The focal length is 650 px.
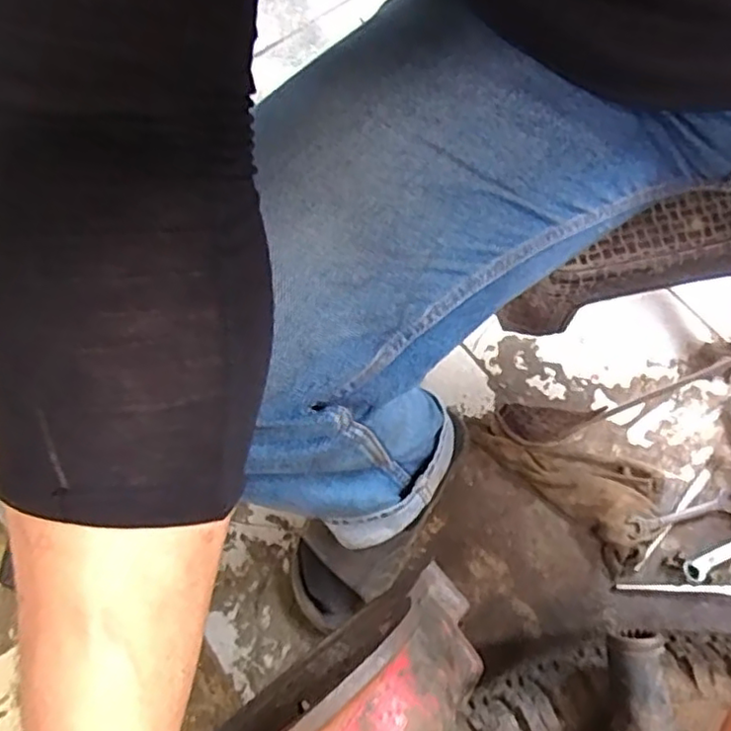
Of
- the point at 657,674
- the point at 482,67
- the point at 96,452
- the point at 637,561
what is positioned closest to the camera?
the point at 96,452

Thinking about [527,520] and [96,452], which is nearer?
[96,452]

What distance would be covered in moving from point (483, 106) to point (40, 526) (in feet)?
0.974

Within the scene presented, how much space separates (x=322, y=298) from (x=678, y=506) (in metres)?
0.576

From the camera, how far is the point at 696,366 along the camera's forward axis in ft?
2.519

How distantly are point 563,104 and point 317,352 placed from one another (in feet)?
0.691

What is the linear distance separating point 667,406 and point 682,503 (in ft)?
0.371

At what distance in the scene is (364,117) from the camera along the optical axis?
328 millimetres

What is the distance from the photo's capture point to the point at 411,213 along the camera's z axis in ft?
1.100

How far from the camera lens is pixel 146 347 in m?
0.218

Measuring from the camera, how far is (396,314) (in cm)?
34.6

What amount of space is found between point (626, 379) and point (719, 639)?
0.316 meters

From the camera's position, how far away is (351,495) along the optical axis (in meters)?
0.538

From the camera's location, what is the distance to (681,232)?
52.8 centimetres

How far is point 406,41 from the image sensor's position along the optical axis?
352mm

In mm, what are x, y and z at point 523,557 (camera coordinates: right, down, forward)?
(176, 215, 721)

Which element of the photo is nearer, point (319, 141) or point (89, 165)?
point (89, 165)

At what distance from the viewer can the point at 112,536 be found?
0.214 meters

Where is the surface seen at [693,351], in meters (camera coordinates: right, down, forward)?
(0.394, -0.017, 0.778)

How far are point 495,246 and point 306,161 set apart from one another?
12.8 cm

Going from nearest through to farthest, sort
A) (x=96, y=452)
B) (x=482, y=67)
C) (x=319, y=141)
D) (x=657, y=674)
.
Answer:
(x=96, y=452) < (x=319, y=141) < (x=482, y=67) < (x=657, y=674)

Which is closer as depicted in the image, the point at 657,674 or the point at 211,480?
the point at 211,480

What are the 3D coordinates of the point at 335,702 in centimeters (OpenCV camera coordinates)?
(-1.2, 13.8, 26.2)
